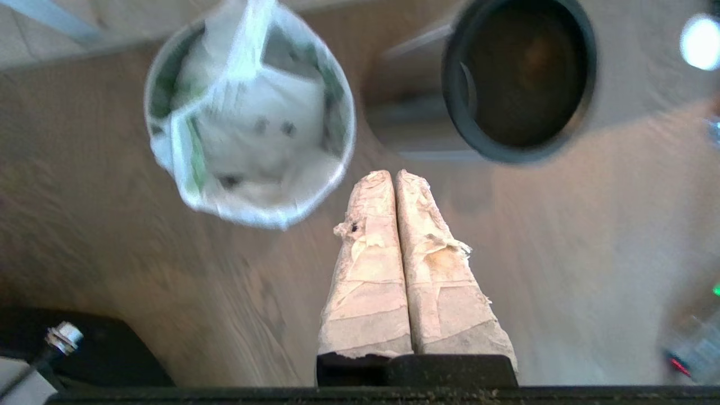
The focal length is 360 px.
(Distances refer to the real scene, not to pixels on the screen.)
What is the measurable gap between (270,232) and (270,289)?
122 millimetres

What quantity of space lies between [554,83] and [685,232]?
2.438 ft

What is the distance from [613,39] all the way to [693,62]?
0.217m

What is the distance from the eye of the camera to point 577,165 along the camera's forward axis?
792 mm

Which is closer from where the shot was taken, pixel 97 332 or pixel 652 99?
pixel 97 332

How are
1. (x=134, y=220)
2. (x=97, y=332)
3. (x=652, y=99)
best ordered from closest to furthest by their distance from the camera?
(x=97, y=332)
(x=134, y=220)
(x=652, y=99)

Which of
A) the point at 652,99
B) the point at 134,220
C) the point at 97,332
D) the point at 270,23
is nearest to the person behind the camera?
the point at 270,23

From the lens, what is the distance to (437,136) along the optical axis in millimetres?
483

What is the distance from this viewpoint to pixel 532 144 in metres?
0.450

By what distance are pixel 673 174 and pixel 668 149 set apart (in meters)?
0.065

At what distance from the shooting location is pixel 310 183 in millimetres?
412

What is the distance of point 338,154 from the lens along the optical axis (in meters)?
0.425

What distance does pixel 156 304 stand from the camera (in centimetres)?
68.7

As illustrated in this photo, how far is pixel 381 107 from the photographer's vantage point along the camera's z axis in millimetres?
612

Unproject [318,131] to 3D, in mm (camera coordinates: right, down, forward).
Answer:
(-58, -103, 507)

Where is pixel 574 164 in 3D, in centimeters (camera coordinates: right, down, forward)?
(47.2, -9.0, 78.9)

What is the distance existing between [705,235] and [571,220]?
1.352 ft

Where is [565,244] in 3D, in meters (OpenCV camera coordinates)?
(0.474, 0.090, 0.829)

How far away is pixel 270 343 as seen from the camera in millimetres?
764

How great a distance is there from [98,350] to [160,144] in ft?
1.179

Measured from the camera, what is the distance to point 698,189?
34.39 inches

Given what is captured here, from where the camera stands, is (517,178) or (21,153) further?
(517,178)
